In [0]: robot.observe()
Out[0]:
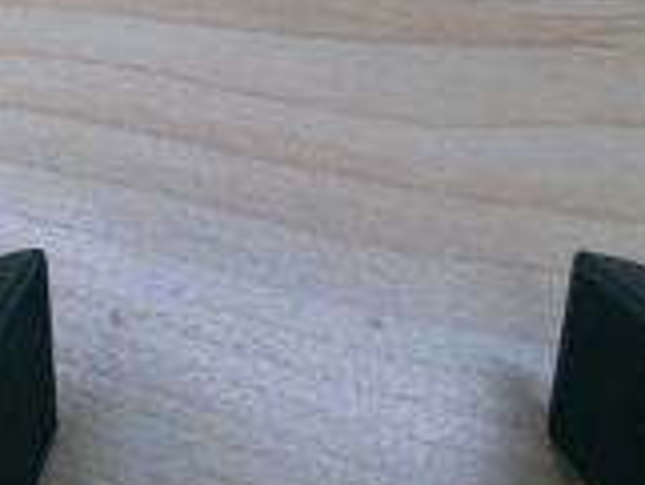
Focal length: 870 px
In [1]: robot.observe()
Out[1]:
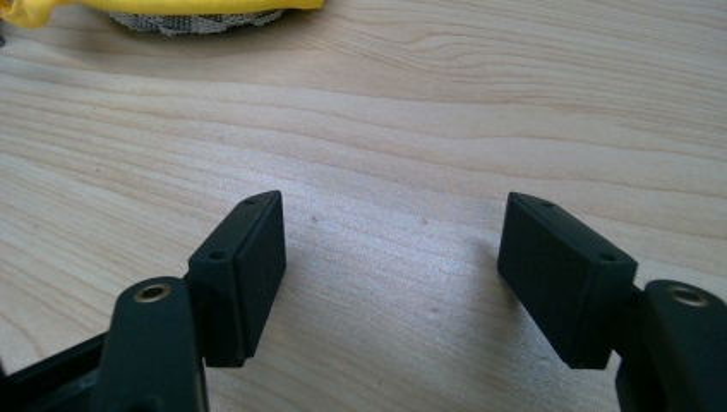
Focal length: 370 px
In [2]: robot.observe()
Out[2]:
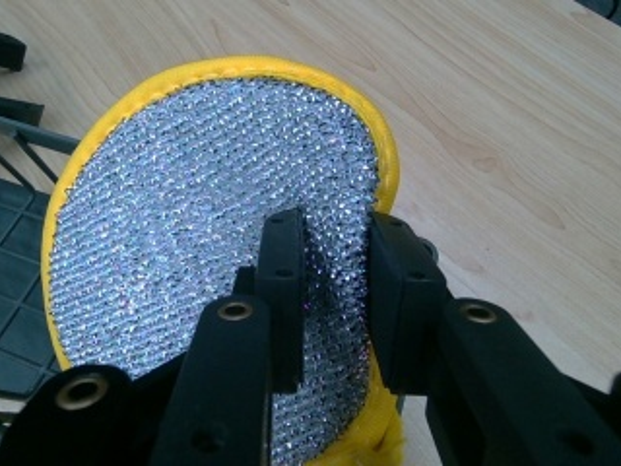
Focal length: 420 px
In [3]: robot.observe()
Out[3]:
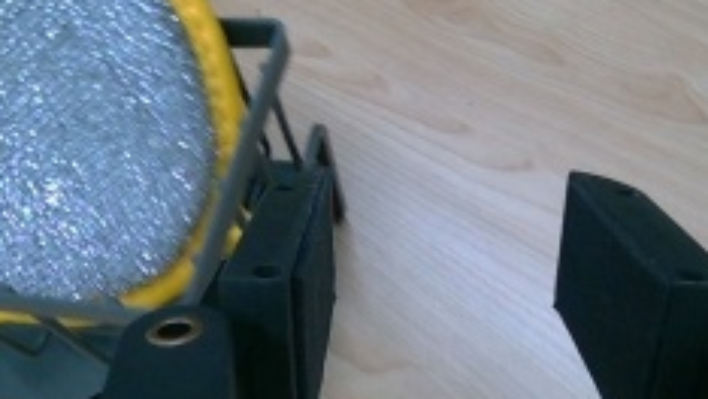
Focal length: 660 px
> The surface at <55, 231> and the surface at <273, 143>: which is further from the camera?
The surface at <273, 143>.
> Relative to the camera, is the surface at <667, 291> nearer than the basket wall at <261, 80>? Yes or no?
Yes.
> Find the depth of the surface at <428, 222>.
0.260 m.
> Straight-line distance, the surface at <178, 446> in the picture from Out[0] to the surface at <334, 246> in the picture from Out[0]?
0.035 m.
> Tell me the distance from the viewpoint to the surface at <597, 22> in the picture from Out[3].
0.306 m.
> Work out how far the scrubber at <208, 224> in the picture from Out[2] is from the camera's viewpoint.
0.109 m.
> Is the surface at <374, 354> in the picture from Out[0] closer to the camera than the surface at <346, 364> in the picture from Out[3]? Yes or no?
Yes.
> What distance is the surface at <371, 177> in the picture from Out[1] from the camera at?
0.123 m.
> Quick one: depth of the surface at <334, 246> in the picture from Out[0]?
0.121 m.
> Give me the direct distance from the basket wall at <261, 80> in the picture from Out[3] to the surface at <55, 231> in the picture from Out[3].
0.069 m.
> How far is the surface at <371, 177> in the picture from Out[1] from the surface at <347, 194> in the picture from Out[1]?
0.010 m.
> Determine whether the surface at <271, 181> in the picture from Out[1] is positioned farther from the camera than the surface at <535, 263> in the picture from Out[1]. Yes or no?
Yes.
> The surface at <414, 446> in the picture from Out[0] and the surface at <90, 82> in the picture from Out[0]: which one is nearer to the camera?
The surface at <414, 446> in the picture from Out[0].
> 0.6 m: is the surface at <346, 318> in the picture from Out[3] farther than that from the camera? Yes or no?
No.
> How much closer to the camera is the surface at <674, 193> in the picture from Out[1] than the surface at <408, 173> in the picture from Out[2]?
0.141 m.
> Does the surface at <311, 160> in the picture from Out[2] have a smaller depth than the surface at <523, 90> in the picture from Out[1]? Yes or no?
Yes.
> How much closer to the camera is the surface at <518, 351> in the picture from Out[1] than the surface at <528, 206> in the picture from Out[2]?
0.154 m.
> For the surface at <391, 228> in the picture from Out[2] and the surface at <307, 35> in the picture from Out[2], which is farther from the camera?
The surface at <307, 35> in the picture from Out[2].
